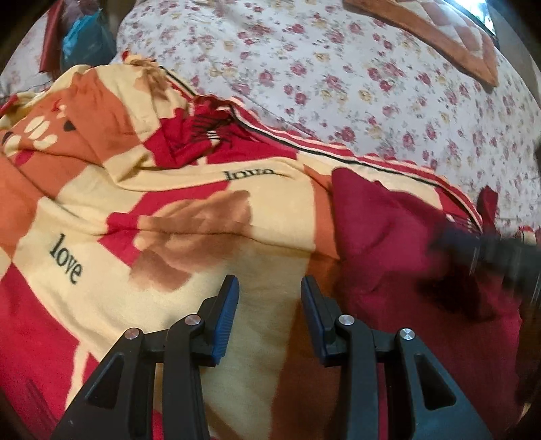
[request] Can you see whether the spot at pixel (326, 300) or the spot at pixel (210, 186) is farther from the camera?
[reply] spot at pixel (210, 186)
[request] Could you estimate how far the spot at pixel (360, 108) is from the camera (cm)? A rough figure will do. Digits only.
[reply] 28
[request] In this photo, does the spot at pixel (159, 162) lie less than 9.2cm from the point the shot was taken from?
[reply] No.
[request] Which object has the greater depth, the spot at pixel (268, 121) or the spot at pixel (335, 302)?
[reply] spot at pixel (268, 121)
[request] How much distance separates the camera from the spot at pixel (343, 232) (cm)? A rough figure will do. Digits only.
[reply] 16
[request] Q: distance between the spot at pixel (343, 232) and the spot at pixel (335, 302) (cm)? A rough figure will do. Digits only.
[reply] 8
